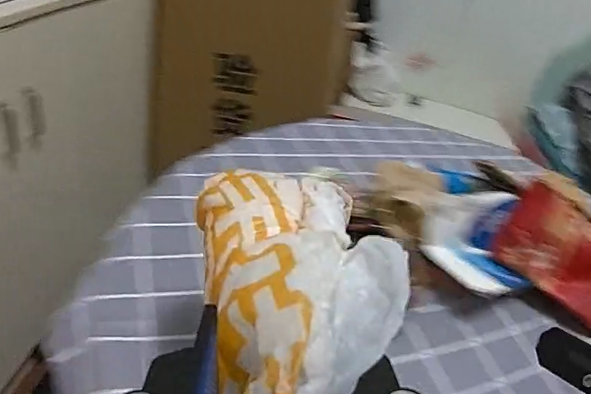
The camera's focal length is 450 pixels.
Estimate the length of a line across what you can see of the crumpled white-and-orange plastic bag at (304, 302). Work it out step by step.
True size ≈ 4.5 cm
Edge pixels: (218, 312), (410, 291)
Size in pixels = √((410 - 218)² + (312 - 291)²) = 193 px
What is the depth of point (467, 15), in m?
1.459
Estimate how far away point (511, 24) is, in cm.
142.0
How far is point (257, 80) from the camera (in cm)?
107.9
